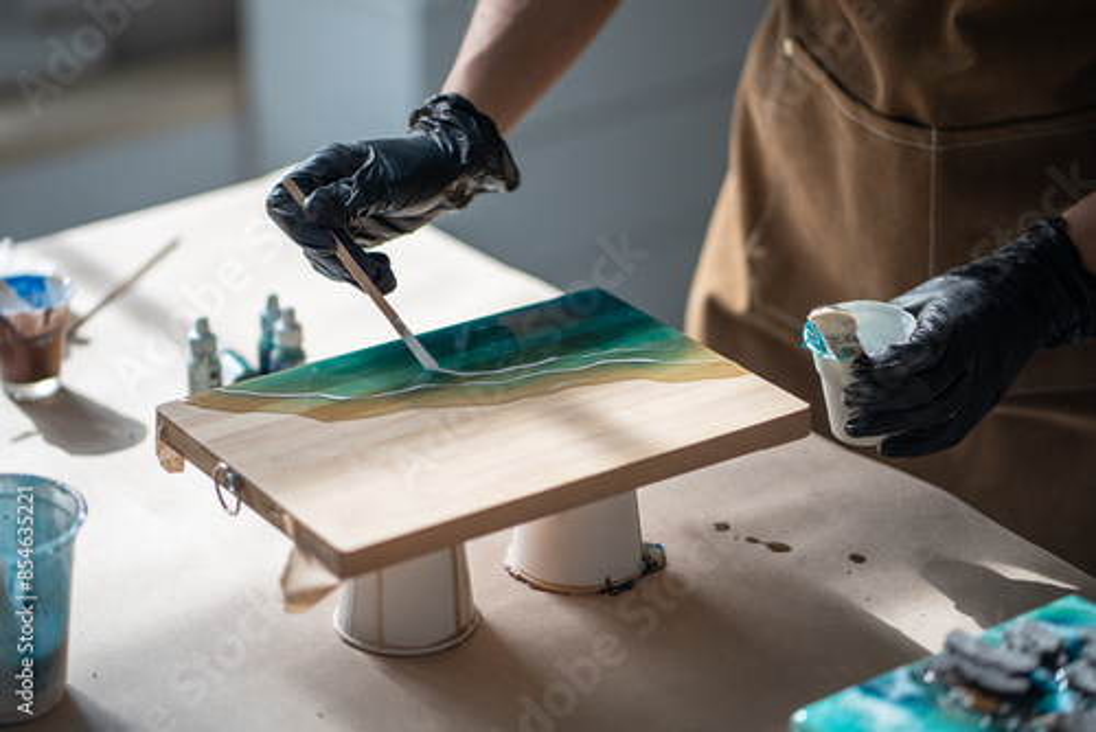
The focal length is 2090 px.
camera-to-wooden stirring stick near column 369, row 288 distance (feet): 4.6
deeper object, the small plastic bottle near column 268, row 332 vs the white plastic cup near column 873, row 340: small plastic bottle
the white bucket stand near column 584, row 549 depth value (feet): 4.5
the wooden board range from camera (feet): 4.3
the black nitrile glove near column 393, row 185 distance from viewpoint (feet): 4.7
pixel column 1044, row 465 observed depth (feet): 5.0
